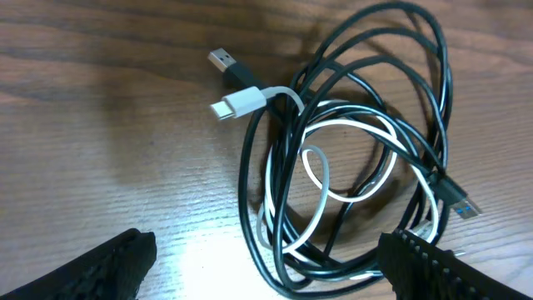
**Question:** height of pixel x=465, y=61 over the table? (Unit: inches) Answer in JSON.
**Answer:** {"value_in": 0.0}

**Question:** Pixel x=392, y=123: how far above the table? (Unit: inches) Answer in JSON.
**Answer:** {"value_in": 0.8}

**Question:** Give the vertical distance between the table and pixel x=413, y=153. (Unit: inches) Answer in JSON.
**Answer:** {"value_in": 0.8}

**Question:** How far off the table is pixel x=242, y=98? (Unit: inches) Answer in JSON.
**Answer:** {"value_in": 2.2}

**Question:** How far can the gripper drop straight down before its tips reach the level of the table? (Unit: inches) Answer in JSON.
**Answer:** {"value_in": 3.2}

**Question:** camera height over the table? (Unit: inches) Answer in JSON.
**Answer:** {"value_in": 6.6}

